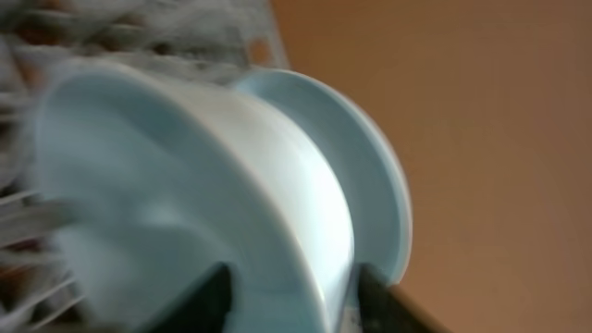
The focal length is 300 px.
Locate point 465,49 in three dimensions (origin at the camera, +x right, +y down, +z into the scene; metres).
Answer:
(0.235, -0.158, 0.404)

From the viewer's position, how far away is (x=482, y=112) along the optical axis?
1.357ft

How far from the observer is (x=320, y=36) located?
43.8 centimetres

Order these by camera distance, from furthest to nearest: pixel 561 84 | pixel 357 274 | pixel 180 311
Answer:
pixel 561 84 → pixel 357 274 → pixel 180 311

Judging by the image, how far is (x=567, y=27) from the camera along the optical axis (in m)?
0.377

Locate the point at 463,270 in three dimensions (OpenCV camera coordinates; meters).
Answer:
(0.261, 0.160, 0.455)

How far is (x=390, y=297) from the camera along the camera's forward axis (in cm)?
6.8

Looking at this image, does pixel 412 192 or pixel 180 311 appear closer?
pixel 180 311

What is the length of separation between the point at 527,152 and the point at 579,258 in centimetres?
17.0

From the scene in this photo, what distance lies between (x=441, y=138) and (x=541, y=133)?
0.127m

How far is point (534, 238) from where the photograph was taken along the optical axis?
1.404 feet

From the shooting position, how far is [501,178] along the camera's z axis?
0.423 meters

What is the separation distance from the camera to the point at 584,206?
40.9 centimetres

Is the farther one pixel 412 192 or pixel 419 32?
pixel 412 192

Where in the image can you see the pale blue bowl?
(204, 185)

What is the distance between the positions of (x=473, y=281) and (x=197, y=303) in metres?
0.512

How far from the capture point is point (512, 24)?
1.274 feet

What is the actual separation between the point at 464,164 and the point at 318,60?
260 mm
